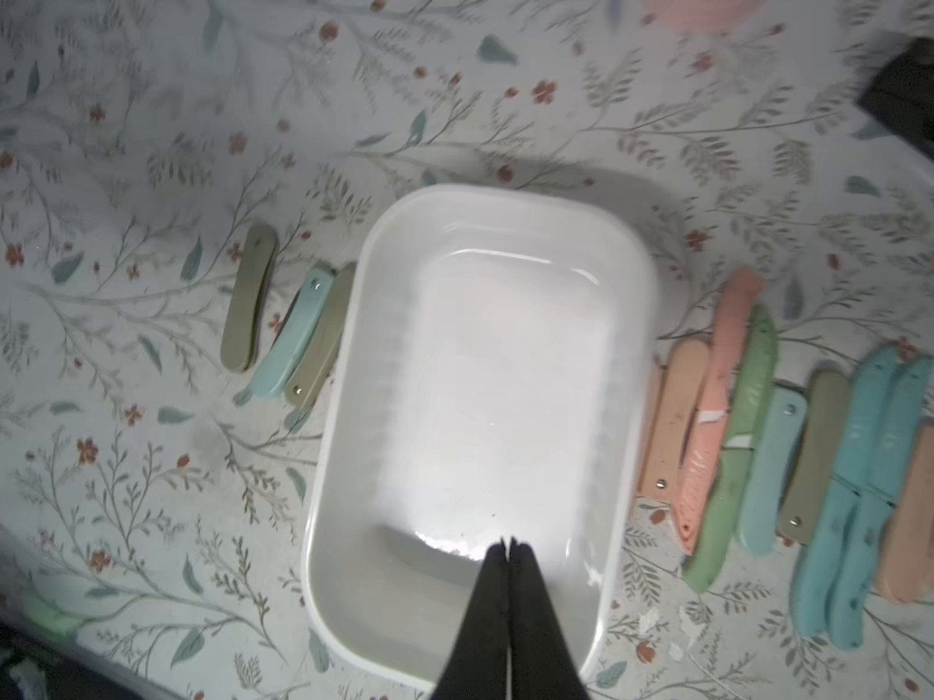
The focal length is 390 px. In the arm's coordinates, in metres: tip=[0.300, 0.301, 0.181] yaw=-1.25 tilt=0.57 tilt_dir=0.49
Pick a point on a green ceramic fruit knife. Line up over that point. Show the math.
Green ceramic fruit knife: at (759, 366)
Where the gripper would land: (542, 452)
Error right in the picture ≈ 0.138 m
Error up in the picture ≈ 0.054 m
Picture right, in the arm's axes = (cos(yaw), sin(yaw)) = (cos(-1.25), sin(-1.25)) = (0.315, -0.949)
Picture up, in the arm's axes = (-sin(yaw), cos(yaw)) = (0.949, 0.315)
Move = error right × picture right + error up × picture up = 0.138 × (0.315, -0.949) + 0.054 × (0.949, 0.315) = (0.095, -0.114) m
Target = tip + move = (0.300, 0.301) + (0.095, -0.114) = (0.395, 0.187) m
Length of the move = √(0.095² + (-0.114)²) = 0.148 m
Lined up already (within 0.02 m)? 0.148 ≥ 0.02, so no
